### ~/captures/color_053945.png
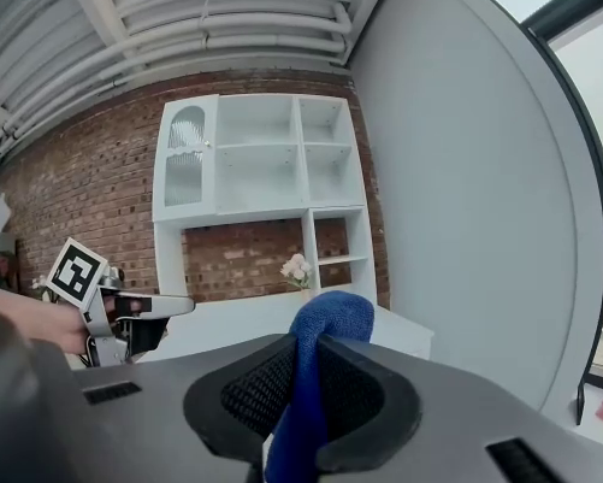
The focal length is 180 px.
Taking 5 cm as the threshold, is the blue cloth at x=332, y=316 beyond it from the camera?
Yes

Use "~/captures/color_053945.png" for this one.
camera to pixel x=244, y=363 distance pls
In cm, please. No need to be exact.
7

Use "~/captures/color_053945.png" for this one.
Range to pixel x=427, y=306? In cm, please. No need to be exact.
86

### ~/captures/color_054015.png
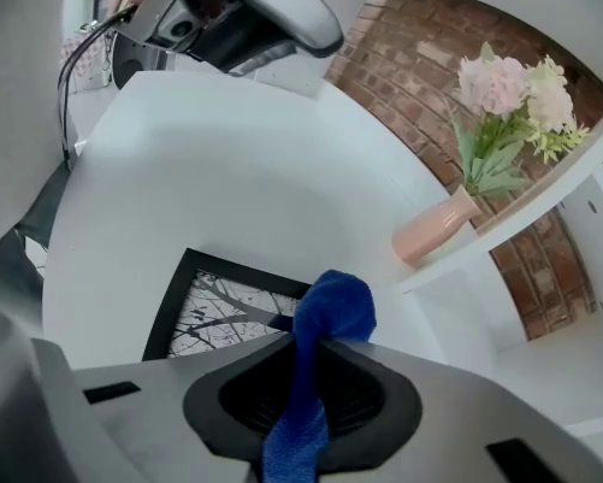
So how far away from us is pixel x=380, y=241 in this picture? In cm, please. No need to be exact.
26

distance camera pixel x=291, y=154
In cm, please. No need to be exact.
29

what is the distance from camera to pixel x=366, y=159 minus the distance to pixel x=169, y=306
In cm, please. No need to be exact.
31

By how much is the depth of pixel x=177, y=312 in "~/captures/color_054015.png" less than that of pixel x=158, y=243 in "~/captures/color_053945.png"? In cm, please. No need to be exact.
59

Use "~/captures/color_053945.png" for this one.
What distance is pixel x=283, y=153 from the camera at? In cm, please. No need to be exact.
91

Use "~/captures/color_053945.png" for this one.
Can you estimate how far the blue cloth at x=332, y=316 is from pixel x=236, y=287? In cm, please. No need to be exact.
105

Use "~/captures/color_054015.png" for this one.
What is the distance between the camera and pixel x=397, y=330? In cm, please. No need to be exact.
18

